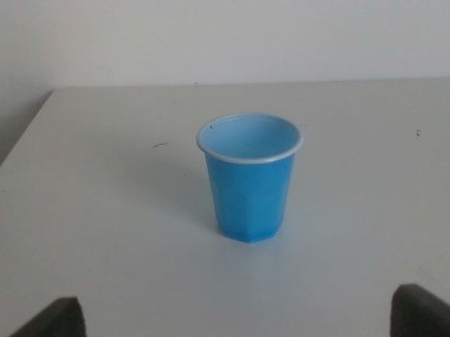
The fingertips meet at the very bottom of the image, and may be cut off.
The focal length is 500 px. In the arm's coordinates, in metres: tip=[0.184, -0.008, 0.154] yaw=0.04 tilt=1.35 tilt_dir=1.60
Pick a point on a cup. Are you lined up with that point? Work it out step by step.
Cup: pixel (250, 143)
Going straight down, the gripper lands: below the picture
Error right in the picture ≈ 0.020 m
Error up in the picture ≈ 0.267 m
Picture right, in the arm's axes = (cos(yaw), sin(yaw)) = (cos(0.04), sin(0.04)) = (0.999, 0.040)
Picture up, in the arm's axes = (-sin(yaw), cos(yaw)) = (-0.040, 0.999)
Move = error right · picture right + error up · picture up = 0.020 · (0.999, 0.040) + 0.267 · (-0.040, 0.999) = (0.009, 0.268) m
New position = tip + move = (0.184, -0.008) + (0.009, 0.268) = (0.193, 0.260) m
Length of the move = √(0.009² + 0.268²) = 0.268 m
Lined up (within 0.02 m)? 0.268 ≥ 0.02, so no
